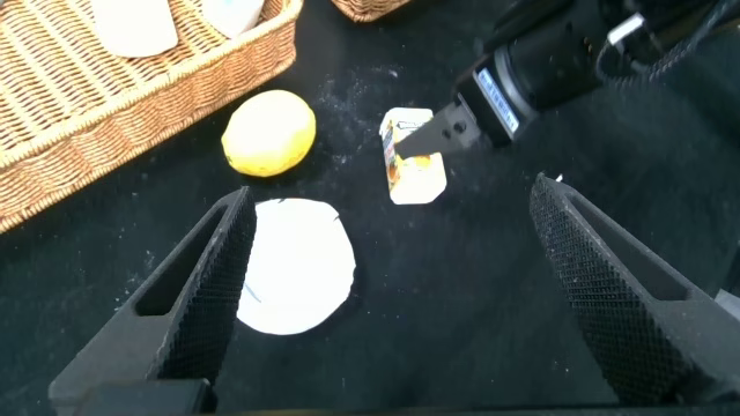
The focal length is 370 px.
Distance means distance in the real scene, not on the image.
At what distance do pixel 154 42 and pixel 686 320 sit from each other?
394 mm

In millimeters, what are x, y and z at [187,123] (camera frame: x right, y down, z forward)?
(-155, -74, 330)

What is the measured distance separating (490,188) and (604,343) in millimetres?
304

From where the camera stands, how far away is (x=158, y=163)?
1.037 feet

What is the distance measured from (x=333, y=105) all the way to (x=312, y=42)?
0.270ft

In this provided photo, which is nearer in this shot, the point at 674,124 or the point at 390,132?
the point at 390,132

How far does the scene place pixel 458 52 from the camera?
0.438 meters

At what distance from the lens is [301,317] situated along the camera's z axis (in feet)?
0.936

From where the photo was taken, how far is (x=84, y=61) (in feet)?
1.066

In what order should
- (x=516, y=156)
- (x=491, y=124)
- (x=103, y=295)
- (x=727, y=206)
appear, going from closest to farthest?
(x=491, y=124) < (x=103, y=295) < (x=516, y=156) < (x=727, y=206)

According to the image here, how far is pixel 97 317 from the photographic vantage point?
26.5 centimetres

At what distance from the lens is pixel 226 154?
29.9cm

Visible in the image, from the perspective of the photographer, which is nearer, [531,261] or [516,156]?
[531,261]

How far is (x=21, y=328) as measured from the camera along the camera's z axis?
0.829ft

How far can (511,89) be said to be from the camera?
0.226 metres

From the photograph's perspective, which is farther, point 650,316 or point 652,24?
point 652,24

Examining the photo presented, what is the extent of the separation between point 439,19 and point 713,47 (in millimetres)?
426

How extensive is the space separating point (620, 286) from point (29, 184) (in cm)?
33.8

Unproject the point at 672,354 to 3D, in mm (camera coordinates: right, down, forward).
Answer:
(56, 27, 67)

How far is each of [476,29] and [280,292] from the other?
392mm

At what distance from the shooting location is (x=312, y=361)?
0.932ft

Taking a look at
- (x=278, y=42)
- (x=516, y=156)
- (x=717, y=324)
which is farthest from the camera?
(x=516, y=156)

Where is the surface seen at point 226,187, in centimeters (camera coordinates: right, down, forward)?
(-11.7, -1.6, 32.0)
